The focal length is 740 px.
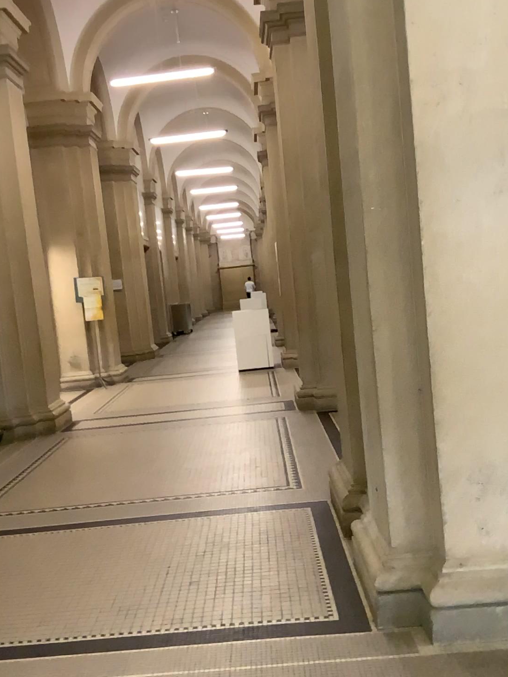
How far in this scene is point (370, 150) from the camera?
3007 mm

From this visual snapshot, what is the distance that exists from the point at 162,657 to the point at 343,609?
0.82m

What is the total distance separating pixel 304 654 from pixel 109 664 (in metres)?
0.77

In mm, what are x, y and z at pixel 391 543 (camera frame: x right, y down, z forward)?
(573, 852, 3094)

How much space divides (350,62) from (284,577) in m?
2.36

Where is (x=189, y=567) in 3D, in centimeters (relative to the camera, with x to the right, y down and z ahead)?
(-34, 120, 386)

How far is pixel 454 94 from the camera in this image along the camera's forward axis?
279 cm

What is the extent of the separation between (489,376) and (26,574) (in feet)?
8.77

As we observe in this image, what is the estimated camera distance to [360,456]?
12.9 ft

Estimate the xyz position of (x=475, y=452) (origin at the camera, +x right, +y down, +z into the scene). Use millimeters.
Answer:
(854, 441, 2892)

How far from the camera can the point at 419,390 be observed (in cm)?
299

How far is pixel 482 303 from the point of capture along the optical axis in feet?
9.34

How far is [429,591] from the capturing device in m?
2.90

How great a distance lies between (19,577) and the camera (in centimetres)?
394

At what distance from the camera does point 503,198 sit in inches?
111

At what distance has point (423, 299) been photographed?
2933mm
